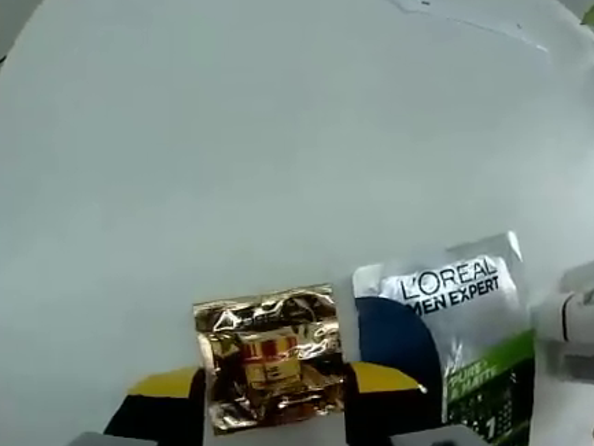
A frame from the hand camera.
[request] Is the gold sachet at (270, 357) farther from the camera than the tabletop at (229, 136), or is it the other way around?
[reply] the tabletop
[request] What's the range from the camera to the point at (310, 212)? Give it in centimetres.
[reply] 13.9 centimetres
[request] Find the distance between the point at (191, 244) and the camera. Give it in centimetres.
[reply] 12.9 centimetres
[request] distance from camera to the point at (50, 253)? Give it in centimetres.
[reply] 12.0 centimetres
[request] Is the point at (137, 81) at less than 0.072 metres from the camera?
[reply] no
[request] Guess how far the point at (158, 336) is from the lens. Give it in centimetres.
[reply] 11.6 centimetres
